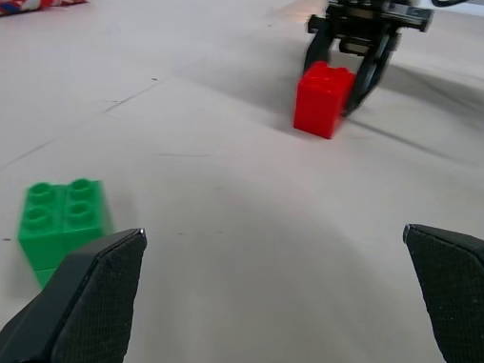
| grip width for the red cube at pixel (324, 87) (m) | 0.03 |
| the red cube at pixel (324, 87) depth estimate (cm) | 26 |
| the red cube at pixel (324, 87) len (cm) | 5 |
